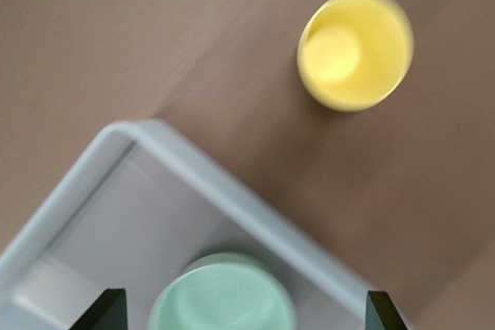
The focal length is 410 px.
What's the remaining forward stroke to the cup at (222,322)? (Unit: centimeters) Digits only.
21.9
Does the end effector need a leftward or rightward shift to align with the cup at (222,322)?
left
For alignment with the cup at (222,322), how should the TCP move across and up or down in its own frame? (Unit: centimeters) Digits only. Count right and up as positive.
-4.0, -13.1
